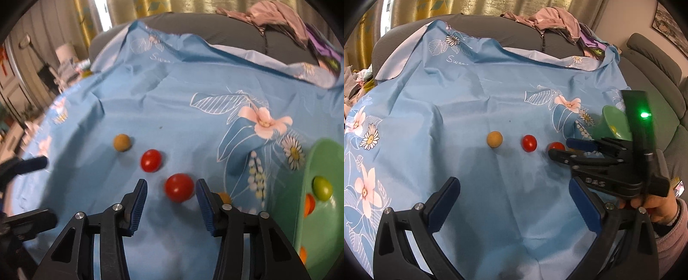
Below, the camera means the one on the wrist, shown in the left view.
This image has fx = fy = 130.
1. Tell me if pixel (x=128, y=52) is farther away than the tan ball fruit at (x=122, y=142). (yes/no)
yes
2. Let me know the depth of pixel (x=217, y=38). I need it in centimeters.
Looks like 30.9 centimeters.
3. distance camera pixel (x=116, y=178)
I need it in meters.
Approximately 0.166 meters.
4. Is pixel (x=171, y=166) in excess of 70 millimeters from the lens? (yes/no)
yes
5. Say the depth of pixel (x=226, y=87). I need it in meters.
I'd say 0.251 meters.
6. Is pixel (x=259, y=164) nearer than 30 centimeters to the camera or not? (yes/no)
yes
